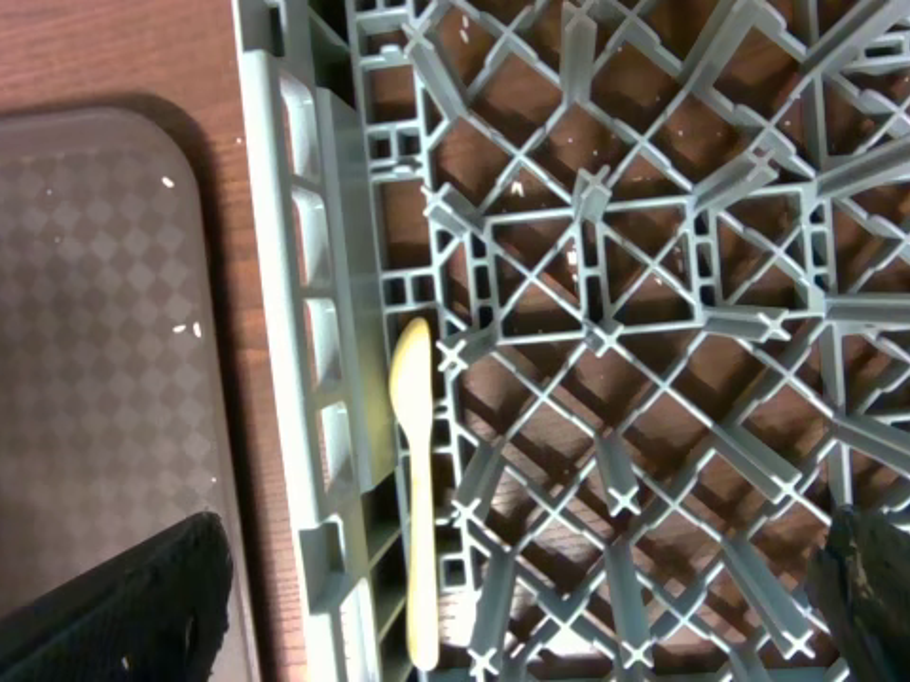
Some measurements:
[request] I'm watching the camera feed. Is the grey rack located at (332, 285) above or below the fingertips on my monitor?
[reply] Above.
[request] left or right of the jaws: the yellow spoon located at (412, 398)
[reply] left
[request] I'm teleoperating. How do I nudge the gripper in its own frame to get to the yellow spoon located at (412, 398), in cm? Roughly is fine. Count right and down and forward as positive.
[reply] -5, 6, 16
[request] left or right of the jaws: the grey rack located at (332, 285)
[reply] left
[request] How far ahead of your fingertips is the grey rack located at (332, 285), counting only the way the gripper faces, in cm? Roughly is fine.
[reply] 15
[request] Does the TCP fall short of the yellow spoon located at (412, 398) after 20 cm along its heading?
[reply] No.
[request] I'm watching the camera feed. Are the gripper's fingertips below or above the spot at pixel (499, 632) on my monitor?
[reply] Above.
